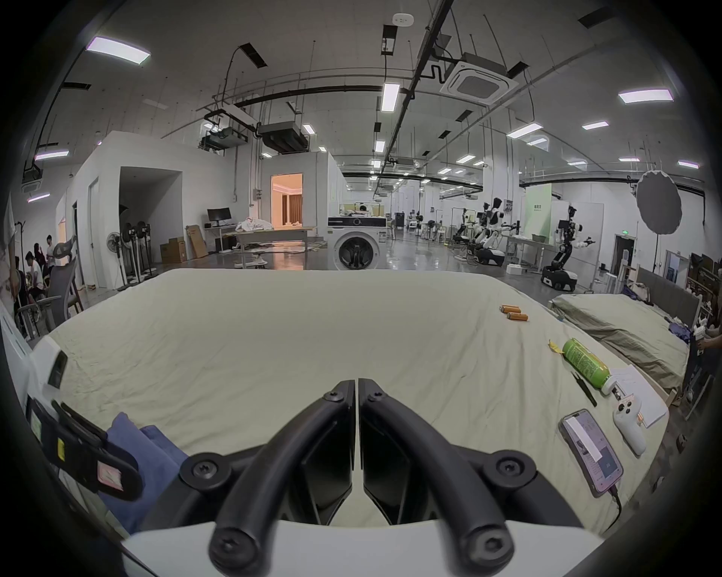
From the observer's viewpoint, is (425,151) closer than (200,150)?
No

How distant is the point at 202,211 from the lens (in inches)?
182.28

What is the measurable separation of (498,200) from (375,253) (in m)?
3.87

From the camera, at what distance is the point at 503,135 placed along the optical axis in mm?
4803

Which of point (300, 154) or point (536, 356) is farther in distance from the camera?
point (300, 154)

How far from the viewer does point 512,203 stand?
5.48 metres

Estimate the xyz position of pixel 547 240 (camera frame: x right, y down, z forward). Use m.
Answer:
(4.182, -1.081, 3.520)

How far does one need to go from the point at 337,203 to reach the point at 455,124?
588.0 cm

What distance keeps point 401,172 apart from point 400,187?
73.5cm

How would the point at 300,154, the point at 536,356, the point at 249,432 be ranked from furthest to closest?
1. the point at 300,154
2. the point at 536,356
3. the point at 249,432

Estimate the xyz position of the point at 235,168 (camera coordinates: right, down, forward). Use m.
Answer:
(-4.032, -3.860, 5.357)

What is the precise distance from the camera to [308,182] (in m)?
6.32

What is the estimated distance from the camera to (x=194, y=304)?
608 mm

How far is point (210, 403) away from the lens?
26.1 centimetres

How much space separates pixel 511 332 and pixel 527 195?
5.87m

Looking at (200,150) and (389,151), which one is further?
(389,151)

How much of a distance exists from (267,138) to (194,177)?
2291 mm

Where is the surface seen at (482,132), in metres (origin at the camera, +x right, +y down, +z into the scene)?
(4.271, -5.553, 5.404)

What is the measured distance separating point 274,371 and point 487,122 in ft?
27.68

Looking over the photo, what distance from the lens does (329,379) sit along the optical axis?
35.1cm

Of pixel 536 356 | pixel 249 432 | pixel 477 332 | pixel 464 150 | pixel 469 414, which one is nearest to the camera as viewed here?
pixel 249 432

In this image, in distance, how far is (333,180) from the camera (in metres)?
6.93

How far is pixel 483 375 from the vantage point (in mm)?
343
